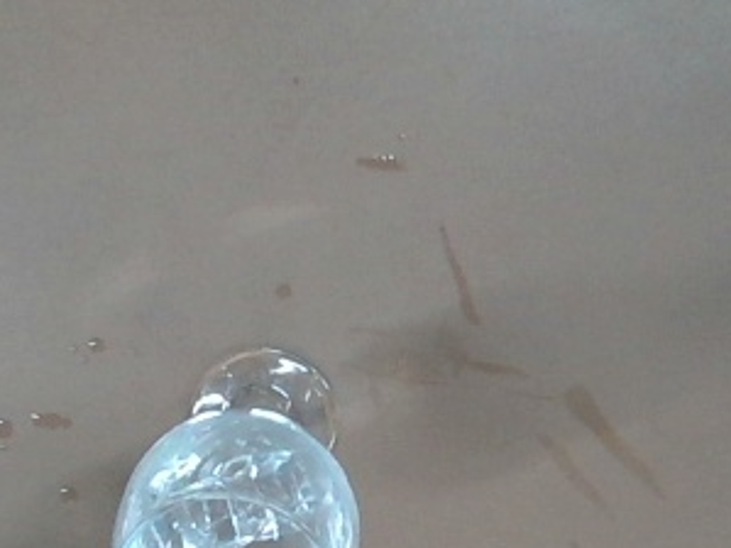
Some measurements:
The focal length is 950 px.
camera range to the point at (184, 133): 0.432 meters
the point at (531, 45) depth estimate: 0.435 meters
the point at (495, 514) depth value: 0.457 meters
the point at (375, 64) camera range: 0.433 meters
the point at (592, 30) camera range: 0.435 meters
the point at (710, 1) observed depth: 0.436 meters
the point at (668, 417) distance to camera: 0.455 meters
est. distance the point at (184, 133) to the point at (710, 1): 0.242 meters
